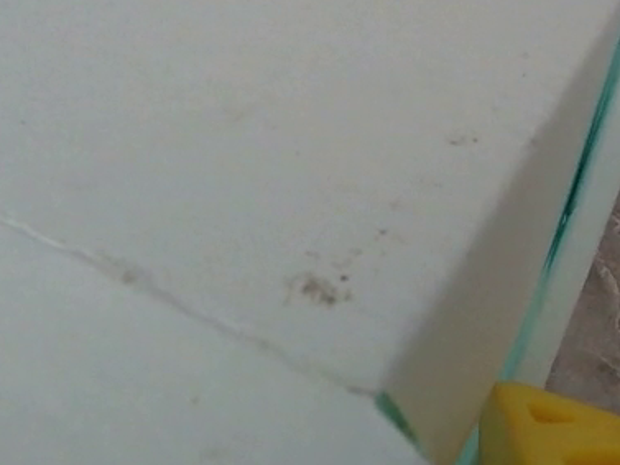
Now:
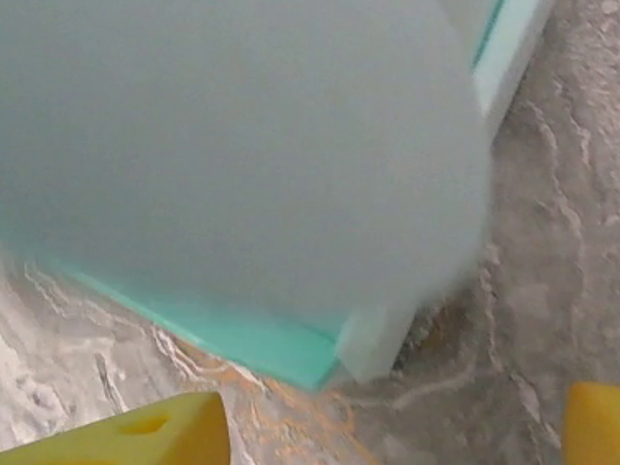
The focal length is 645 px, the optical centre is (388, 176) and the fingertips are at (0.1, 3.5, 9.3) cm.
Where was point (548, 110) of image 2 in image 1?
[607, 250]
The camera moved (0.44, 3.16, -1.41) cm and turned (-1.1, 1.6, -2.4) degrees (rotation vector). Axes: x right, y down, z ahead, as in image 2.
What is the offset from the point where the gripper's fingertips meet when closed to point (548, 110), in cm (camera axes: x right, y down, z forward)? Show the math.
Match in image 1: (607, 250)
Lens distortion: small
With the camera's turn undone = (607, 250) rotated by (1.1, -1.6, 2.4) degrees = (584, 246)
Disparity in y = 246 - 110 = 136 px
Pixels from centre = 246 - 176 = 70 px
Depth = (focal length × move down - pixels from centre × move ahead) / disparity = (645 × 3.16 - 70 × (-1.41)) / 136 = (2038.2 - (-98.7)) / 136 = 2136.9 / 136 = 15.7 cm
Right of the camera = (x - centre x) × depth / focal length = (548 - 388) × 15.7 / 645 = 3.9 cm
Down from the camera = (y - centre y) × depth / focal length = (110 - 176) × 15.7 / 645 = -1.6 cm
From the fingertips = (right, down, depth) - fingertips = (3.9, -1.6, 15.7) - (0.1, 3.5, 9.3) = (3.8, -5.1, 6.4) cm
Between the fingers? no
